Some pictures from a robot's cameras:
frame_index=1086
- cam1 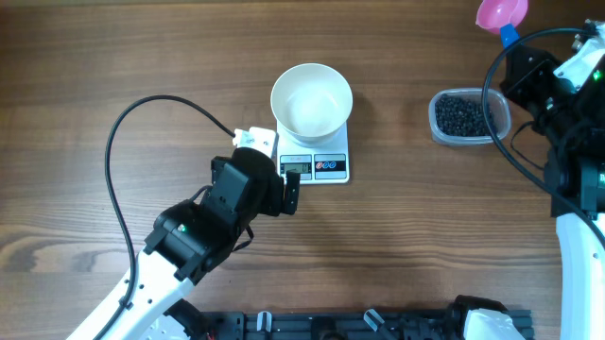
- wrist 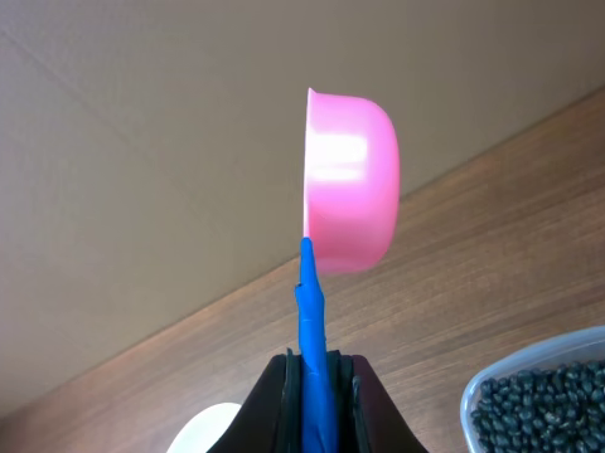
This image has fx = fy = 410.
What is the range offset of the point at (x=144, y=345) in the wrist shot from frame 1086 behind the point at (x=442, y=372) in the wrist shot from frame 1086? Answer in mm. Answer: about 354 millimeters
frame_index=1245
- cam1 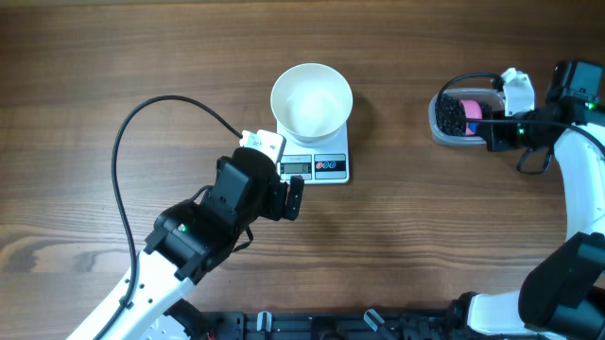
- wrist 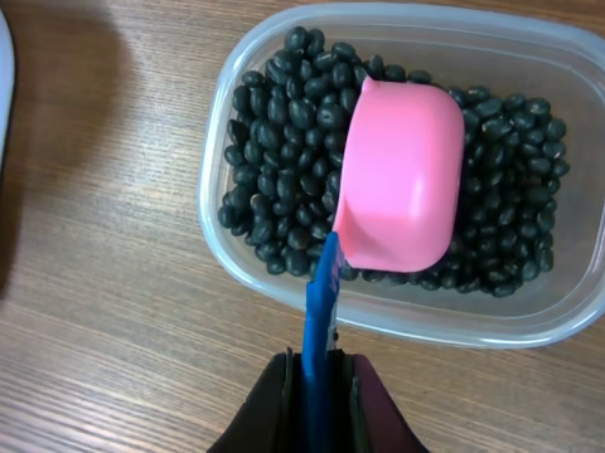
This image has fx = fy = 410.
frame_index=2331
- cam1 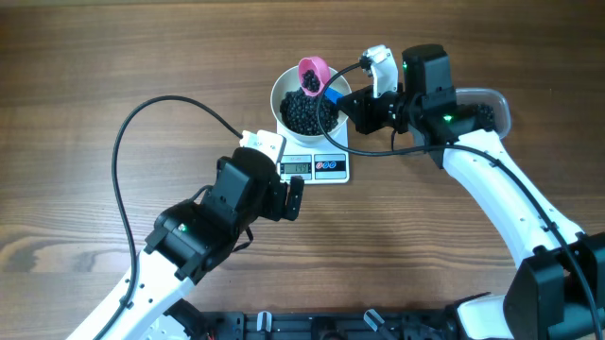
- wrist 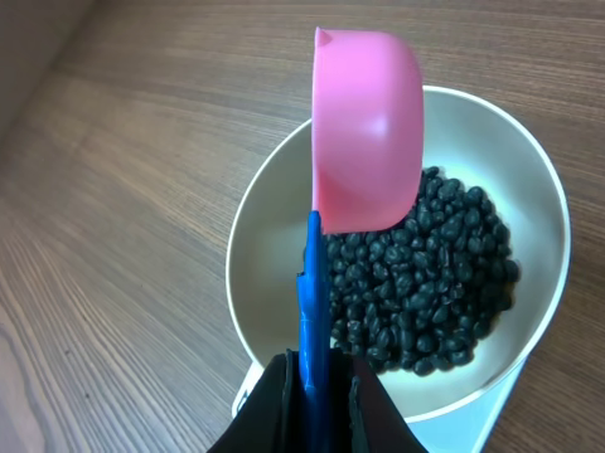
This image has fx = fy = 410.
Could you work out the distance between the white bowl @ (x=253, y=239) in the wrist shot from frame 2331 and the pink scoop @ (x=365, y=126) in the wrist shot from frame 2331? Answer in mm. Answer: about 142 millimeters
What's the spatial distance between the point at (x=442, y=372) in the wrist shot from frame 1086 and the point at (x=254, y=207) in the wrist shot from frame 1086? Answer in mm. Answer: about 319 millimeters
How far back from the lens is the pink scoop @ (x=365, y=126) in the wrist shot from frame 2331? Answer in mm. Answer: about 115 millimeters
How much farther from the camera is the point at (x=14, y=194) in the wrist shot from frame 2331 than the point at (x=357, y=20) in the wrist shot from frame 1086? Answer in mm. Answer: 221 millimeters
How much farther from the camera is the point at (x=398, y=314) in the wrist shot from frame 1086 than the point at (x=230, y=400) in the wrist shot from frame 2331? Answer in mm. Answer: 174 millimeters
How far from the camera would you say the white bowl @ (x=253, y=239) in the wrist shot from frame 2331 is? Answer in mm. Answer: about 244 millimeters
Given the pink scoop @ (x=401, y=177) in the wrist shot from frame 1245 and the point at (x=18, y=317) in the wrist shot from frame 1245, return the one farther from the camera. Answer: the point at (x=18, y=317) in the wrist shot from frame 1245
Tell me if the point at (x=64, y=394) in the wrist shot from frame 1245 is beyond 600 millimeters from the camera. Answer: no
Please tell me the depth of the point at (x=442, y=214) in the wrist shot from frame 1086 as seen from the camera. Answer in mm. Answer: about 534 millimeters
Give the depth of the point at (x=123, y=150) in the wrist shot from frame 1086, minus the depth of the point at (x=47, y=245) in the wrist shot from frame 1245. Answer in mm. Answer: 220 millimeters
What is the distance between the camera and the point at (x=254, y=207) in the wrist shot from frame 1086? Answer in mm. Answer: about 576 millimeters
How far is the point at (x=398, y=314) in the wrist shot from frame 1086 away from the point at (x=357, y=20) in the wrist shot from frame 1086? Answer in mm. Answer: about 333 millimeters
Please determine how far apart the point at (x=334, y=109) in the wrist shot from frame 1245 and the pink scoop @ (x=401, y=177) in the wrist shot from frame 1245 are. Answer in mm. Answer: about 44 millimeters
